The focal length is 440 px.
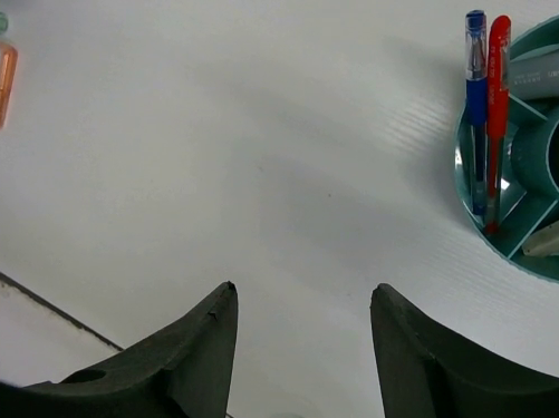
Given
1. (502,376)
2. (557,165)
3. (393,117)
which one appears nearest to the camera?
(502,376)

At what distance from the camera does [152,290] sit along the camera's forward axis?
0.432 meters

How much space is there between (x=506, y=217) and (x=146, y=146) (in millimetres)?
309

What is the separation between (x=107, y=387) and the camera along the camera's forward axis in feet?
0.218

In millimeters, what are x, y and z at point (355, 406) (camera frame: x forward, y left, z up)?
(380, -68, -177)

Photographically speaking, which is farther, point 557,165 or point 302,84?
point 302,84

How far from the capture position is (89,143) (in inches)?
17.05

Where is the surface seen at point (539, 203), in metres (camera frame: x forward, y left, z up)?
(0.243, -0.151, 0.003)

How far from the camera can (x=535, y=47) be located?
0.808 feet

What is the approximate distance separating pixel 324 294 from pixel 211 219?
4.79 inches

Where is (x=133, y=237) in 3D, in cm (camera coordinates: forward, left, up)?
(43.1, 14.0, -2.8)

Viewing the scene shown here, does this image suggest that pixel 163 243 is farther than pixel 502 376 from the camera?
Yes

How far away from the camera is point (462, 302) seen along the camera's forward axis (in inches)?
13.41

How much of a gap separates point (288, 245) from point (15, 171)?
29.7cm

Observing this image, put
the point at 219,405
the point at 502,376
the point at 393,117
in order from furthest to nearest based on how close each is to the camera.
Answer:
the point at 393,117, the point at 219,405, the point at 502,376

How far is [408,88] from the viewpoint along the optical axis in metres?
0.335

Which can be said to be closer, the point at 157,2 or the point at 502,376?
the point at 502,376

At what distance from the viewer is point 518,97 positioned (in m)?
0.251

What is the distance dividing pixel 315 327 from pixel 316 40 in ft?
0.789

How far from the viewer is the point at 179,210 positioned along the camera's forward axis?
0.412 metres

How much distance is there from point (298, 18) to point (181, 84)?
0.117 metres

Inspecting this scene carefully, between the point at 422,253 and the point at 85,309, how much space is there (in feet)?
1.119

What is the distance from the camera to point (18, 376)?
0.497m
